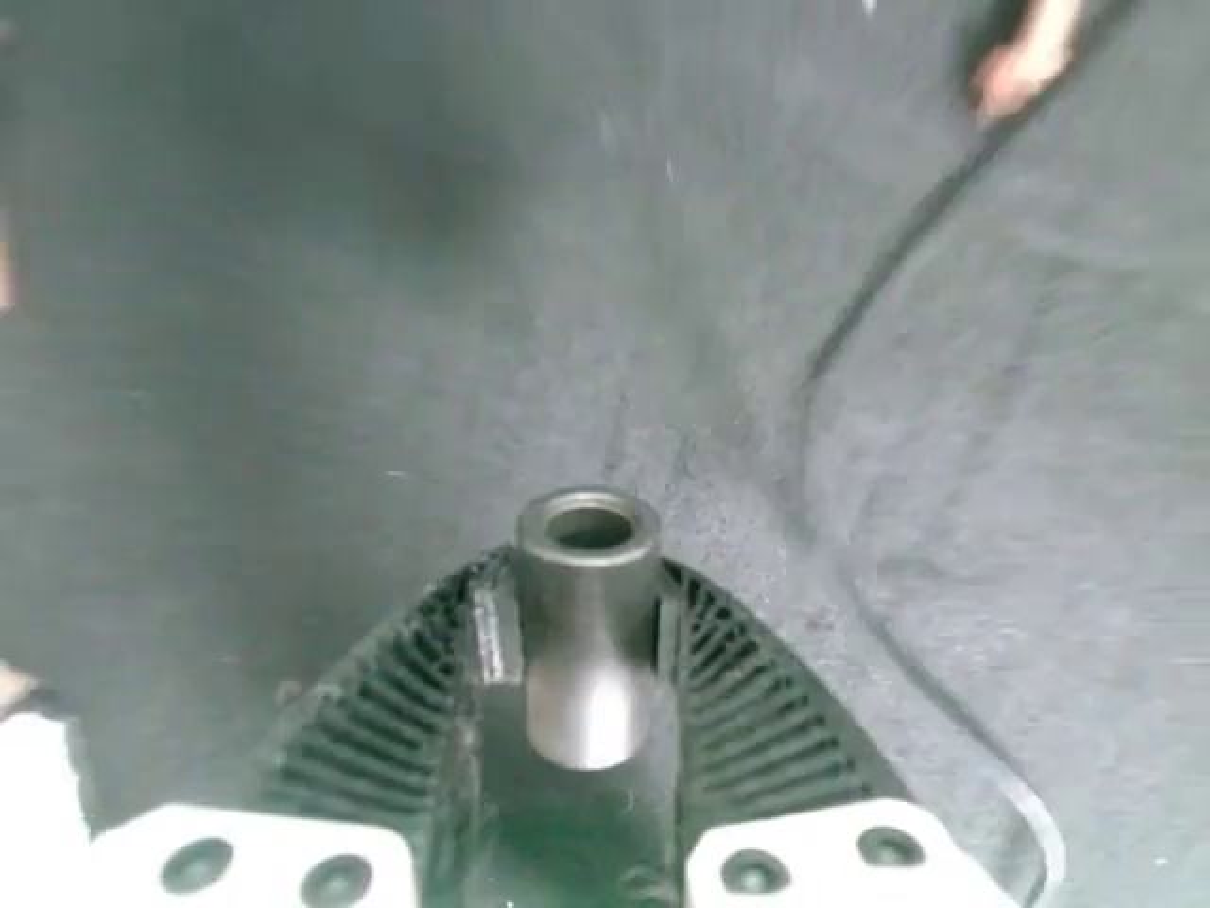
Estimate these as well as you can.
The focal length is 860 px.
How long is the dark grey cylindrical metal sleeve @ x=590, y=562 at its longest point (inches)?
1.7 in
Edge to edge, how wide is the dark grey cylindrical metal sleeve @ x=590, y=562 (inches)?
0.7 in
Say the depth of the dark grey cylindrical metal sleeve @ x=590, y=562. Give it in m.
0.111 m
